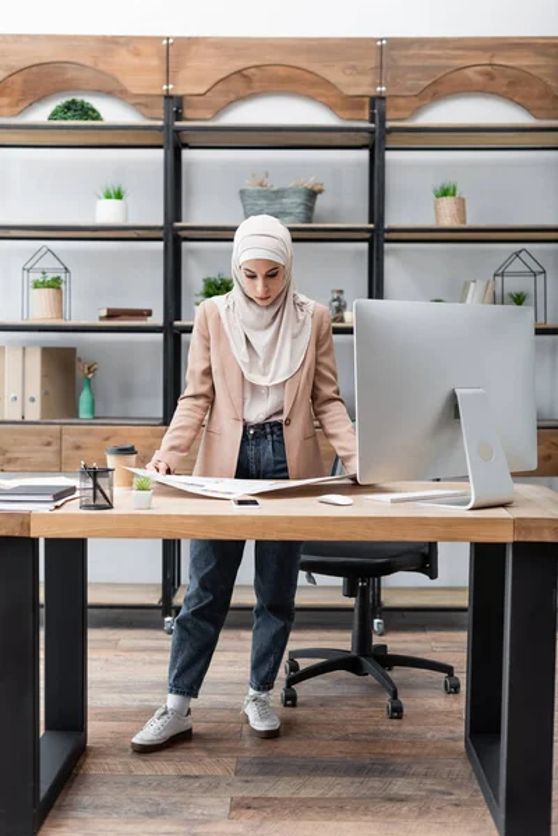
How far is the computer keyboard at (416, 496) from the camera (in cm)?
215.0
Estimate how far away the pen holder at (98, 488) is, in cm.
194.7
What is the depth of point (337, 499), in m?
2.039
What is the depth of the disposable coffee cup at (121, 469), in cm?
224.2
